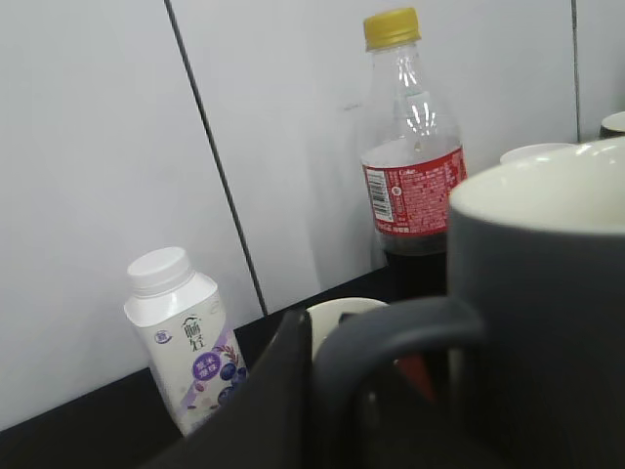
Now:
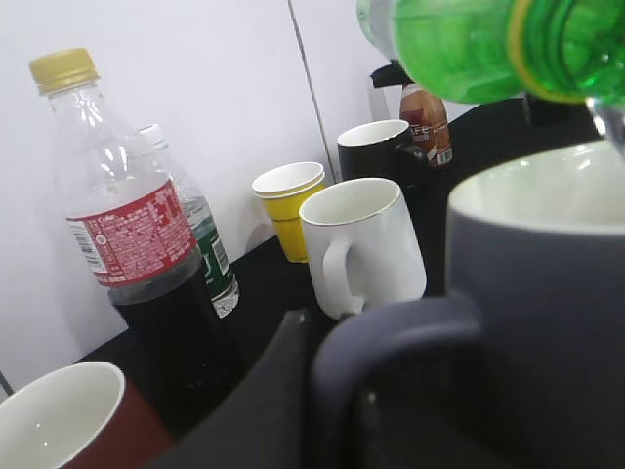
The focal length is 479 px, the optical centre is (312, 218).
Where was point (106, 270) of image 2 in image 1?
[393, 219]
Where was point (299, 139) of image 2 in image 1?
[551, 116]
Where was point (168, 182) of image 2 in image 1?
[461, 145]
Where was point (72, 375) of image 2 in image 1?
[354, 307]
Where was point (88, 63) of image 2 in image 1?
[414, 24]
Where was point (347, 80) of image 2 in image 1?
[617, 56]
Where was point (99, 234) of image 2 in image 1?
[396, 185]
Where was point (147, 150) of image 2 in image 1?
[449, 111]
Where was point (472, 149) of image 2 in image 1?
out of view
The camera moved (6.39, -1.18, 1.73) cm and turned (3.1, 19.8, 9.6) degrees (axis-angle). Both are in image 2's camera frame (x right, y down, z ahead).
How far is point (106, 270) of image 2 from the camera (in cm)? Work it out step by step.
Same point in image 1: (393, 219)
Lens distortion: small
Without the rotation = (393, 219) rotated by (-3.1, -19.8, -9.6) degrees = (228, 246)
Parallax in x = 228 - 106 = 122 px
Pixels from centre = 228 - 312 = -84 px
Depth = (focal length × move right - pixels from centre × move ahead) / parallax = (479 × 6.39 - (-84) × 1.73) / 122 = (3060.81 - (-145.32)) / 122 = 3206.13 / 122 = 26.3 cm
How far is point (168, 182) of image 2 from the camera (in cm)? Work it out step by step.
Same point in image 1: (461, 145)
Lens distortion: small
Without the rotation = (461, 145) rotated by (-3.1, -19.8, -9.6) degrees = (280, 165)
Parallax in x = 280 - 168 = 112 px
Pixels from centre = 280 - 312 = -32 px
Depth = (focal length × move right - pixels from centre × move ahead) / parallax = (479 × 6.39 - (-32) × 1.73) / 112 = (3060.81 - (-55.36)) / 112 = 3116.17 / 112 = 27.8 cm
